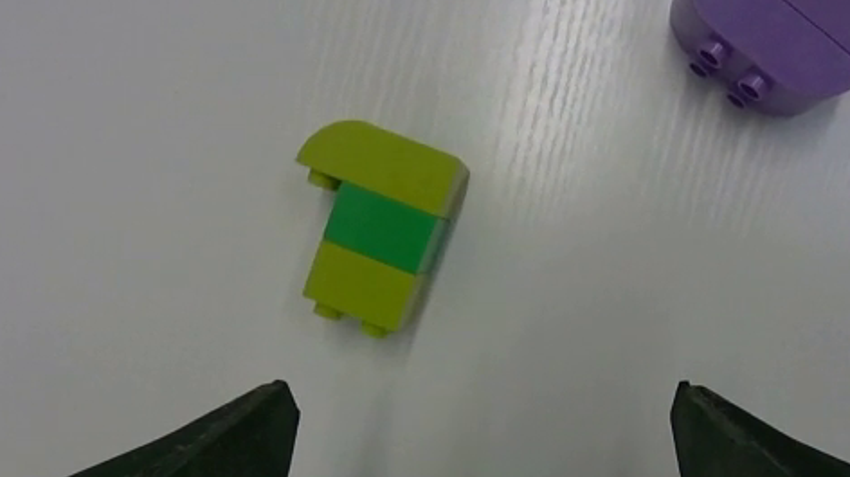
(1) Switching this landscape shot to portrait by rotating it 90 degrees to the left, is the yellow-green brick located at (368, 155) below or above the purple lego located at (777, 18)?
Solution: below
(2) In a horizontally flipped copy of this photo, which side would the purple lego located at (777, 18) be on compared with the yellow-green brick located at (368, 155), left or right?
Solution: left
